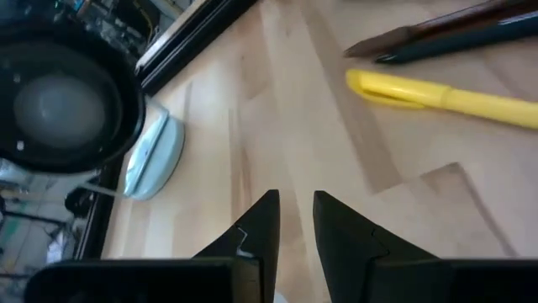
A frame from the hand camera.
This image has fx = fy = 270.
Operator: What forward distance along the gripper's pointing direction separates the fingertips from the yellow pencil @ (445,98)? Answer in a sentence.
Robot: For the fingertips to be even with the yellow pencil @ (445,98), the arm must advance 0.04 m.
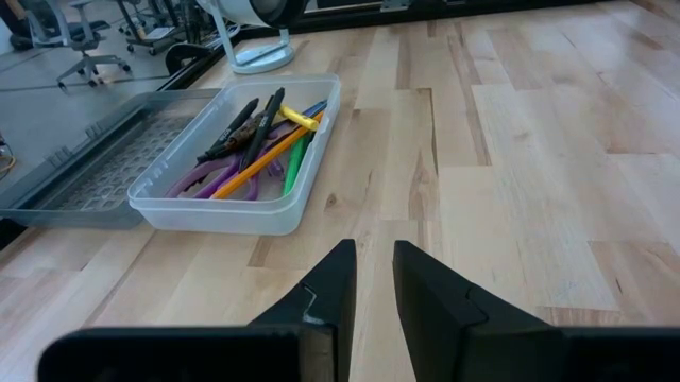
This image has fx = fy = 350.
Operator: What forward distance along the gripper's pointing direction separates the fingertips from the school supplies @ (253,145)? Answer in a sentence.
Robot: For the fingertips to be even with the school supplies @ (253,145), the arm must advance 0.20 m.
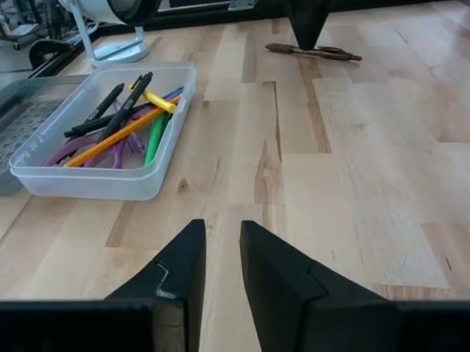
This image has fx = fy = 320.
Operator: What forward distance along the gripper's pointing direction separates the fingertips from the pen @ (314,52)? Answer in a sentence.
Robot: For the fingertips to be even with the pen @ (314,52), the arm must advance 0.38 m.
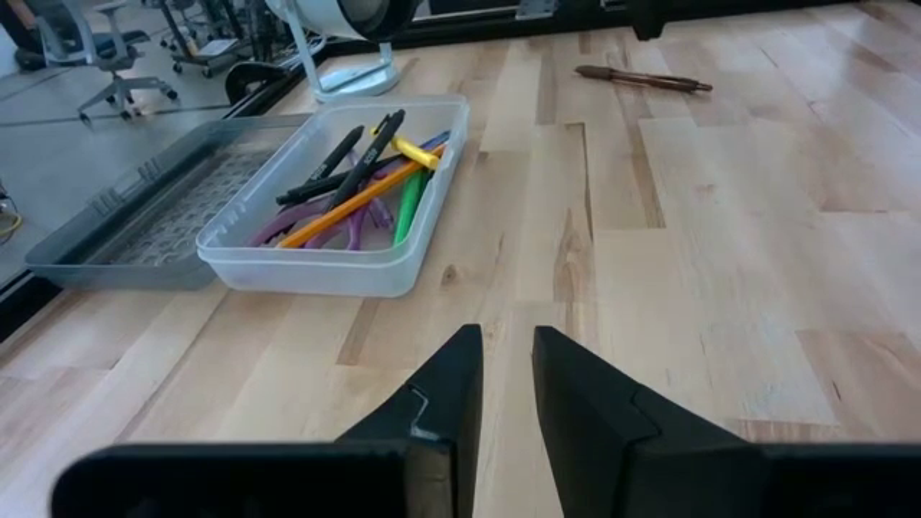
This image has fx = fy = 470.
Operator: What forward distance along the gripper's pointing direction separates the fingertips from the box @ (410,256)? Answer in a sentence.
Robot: For the fingertips to be even with the box @ (410,256), the arm must advance 0.15 m.
